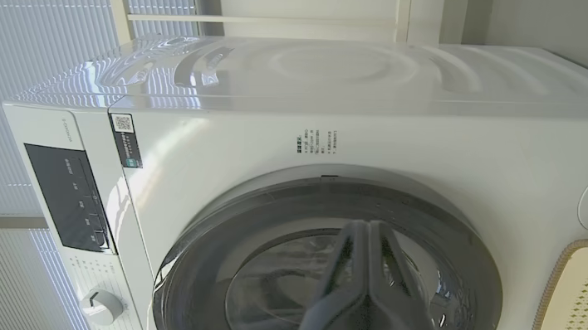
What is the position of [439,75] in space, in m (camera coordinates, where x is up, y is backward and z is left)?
(0.119, -0.516, -0.193)

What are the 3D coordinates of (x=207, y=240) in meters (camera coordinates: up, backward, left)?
(-0.082, -0.462, 0.093)

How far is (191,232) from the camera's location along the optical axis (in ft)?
1.52

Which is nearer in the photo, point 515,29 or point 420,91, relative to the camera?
point 420,91

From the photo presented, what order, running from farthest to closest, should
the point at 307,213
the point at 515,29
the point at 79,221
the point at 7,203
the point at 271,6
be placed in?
the point at 7,203, the point at 271,6, the point at 515,29, the point at 79,221, the point at 307,213

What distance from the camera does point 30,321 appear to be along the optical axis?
1.75m

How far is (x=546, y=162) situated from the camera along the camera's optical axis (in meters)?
0.42

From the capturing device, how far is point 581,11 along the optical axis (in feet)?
2.04

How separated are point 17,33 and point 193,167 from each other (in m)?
1.04

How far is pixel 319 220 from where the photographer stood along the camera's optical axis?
0.45 m

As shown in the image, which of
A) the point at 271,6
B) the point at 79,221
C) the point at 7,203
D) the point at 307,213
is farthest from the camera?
the point at 7,203

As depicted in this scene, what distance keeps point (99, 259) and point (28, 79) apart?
94.7 cm

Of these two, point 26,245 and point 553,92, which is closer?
point 553,92

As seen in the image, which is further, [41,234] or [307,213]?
[41,234]

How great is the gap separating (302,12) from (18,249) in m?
1.32

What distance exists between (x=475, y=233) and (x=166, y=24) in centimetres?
100.0

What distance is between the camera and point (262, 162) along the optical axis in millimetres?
459

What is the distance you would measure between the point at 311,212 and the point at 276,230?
2.06 inches

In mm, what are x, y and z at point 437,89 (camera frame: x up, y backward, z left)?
(92, -473, -173)

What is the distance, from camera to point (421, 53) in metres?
0.61

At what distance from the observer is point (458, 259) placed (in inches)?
17.64

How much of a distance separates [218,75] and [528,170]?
39.3 centimetres

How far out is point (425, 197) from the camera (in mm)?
417
